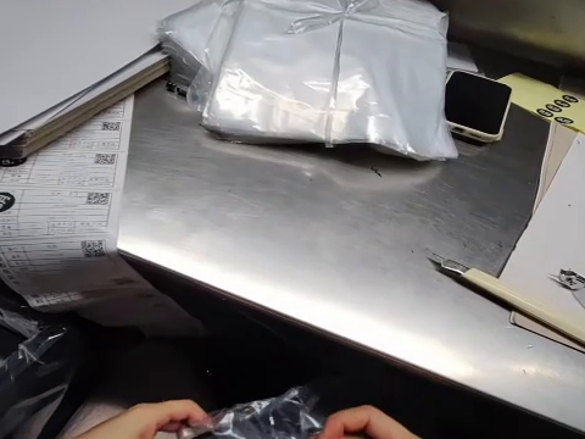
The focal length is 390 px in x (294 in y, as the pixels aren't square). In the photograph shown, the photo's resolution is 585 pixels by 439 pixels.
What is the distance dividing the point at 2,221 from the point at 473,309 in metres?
0.32

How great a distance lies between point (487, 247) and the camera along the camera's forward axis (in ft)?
0.99

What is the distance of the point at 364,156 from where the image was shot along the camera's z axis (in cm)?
35.8

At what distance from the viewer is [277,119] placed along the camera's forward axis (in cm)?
32.6

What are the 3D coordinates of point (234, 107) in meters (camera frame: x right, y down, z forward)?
(-0.048, -0.121, 0.323)

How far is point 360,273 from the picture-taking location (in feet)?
0.86

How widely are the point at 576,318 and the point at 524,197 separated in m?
0.14

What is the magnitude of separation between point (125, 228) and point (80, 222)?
0.03 m

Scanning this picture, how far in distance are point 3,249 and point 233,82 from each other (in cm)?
24.3

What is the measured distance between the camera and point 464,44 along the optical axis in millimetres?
549

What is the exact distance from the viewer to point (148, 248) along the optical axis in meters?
0.24

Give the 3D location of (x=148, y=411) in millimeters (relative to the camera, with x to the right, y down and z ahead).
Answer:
(-93, 165, 229)

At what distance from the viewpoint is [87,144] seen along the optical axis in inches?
11.62

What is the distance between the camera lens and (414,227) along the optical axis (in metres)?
0.30

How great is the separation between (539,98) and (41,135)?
527 millimetres

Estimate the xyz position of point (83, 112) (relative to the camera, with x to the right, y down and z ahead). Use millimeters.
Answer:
(-161, -109, 292)

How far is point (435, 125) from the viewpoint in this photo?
35.9 cm

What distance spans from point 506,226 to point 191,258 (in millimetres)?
248
